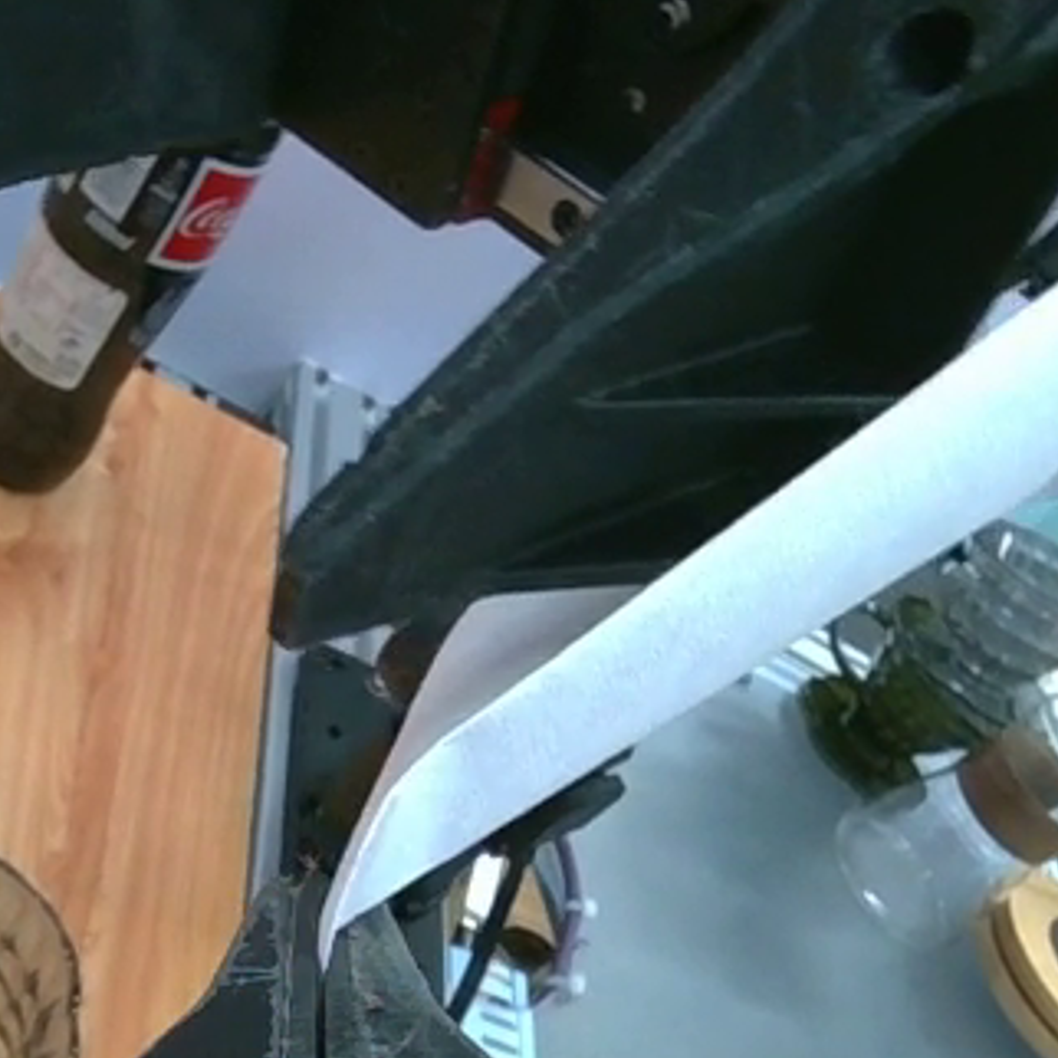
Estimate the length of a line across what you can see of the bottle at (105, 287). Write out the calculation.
Actual size ≈ 5.7 cm
Endpoints: (27, 238), (163, 324)
Apparent size = sqrt((163 - 27)^2 + (324 - 238)^2) = 161 px
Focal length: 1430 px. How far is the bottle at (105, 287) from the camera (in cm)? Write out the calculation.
Distance = focal length * actual size / apparent size = 1430 * 5.7 / 161 = 50.6 cm
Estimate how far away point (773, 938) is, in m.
0.703
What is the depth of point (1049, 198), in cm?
14.6
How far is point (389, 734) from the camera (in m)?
0.573
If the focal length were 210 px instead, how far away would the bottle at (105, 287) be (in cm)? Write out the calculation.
Distance = focal length * actual size / apparent size = 210 * 5.7 / 161 = 7.4 cm
